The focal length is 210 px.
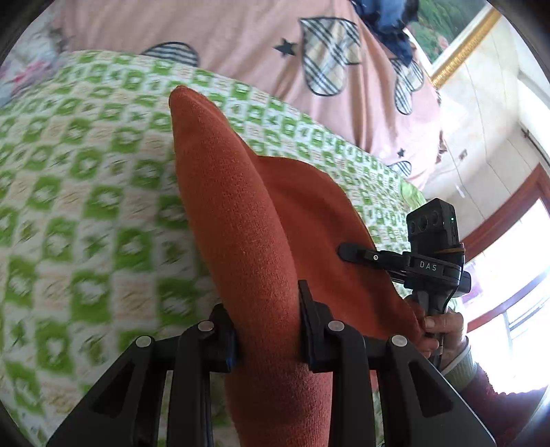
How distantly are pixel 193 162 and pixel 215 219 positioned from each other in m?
0.04

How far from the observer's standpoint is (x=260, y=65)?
323 millimetres

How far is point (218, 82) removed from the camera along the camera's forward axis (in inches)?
12.34

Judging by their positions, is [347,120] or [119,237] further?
[347,120]

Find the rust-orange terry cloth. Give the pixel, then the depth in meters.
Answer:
(237, 213), 0.107 meters

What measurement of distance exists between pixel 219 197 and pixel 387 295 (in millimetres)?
188

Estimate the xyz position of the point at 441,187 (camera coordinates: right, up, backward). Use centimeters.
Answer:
(132.4, 33.5, -122.3)

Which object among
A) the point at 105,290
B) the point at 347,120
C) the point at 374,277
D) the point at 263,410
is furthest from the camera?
the point at 347,120

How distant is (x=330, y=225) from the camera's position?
0.21m

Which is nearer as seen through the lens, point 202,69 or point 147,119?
point 147,119

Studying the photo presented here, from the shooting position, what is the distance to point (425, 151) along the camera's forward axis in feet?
2.16

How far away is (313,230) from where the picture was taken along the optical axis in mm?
206

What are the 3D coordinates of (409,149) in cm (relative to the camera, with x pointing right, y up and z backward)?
(51.5, 30.1, -61.8)

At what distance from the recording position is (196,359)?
0.198ft

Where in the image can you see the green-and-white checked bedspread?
[86, 179]

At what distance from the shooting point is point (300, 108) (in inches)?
16.50

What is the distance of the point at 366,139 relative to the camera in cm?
53.3

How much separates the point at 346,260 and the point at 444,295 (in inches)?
4.79

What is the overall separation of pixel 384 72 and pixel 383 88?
48mm

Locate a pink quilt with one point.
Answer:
(240, 31)
